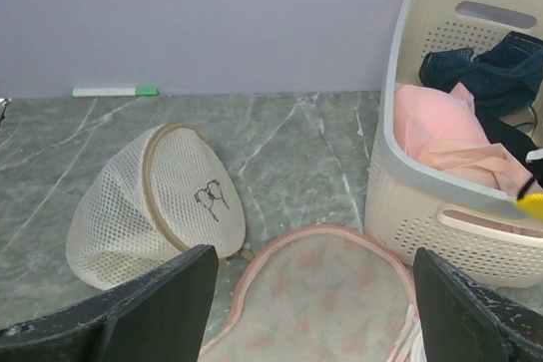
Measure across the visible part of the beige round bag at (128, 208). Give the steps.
Physical span ≈ 17.6 cm
Opposite edges: (70, 223), (231, 183)
Span in pixels = √((231 - 70)² + (223 - 183)²) = 166 px
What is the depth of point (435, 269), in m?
0.12
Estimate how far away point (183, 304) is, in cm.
11.7
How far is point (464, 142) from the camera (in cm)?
49.2
